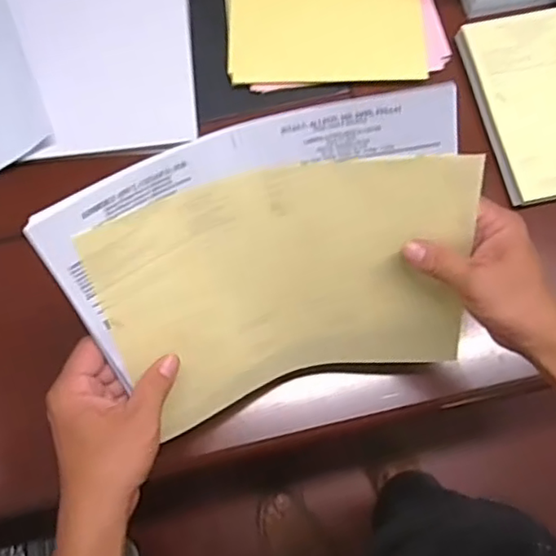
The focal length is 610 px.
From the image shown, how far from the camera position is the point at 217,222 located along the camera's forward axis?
427 millimetres

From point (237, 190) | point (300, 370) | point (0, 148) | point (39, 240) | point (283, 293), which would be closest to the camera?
point (39, 240)

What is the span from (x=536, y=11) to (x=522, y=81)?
0.098 metres

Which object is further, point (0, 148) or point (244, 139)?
point (0, 148)

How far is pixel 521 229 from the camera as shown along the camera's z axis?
0.419 metres

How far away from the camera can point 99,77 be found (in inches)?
25.99

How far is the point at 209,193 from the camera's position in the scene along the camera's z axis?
411 mm

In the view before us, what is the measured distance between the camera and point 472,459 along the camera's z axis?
1.305 m

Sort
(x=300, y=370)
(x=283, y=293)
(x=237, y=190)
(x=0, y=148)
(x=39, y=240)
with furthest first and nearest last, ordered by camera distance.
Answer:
(x=0, y=148) → (x=300, y=370) → (x=283, y=293) → (x=237, y=190) → (x=39, y=240)

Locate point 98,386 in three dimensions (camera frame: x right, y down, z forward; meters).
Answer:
(-0.127, 0.076, 0.434)

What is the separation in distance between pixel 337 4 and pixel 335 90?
0.111 meters

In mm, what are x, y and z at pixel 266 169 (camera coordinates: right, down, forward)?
(-7, -74, 410)

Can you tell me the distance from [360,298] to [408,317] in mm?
46

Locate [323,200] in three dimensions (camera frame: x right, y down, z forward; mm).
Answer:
(32, -56, 435)

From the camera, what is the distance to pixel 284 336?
511mm

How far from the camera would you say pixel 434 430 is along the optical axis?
131.7 cm

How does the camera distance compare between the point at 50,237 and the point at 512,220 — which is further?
the point at 512,220

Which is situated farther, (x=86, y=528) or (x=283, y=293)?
(x=283, y=293)

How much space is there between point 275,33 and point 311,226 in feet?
1.091

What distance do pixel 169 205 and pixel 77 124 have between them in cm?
30.1

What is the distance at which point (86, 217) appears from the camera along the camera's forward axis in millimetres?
371

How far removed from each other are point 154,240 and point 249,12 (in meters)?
0.394

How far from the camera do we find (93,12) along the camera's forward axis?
683 mm
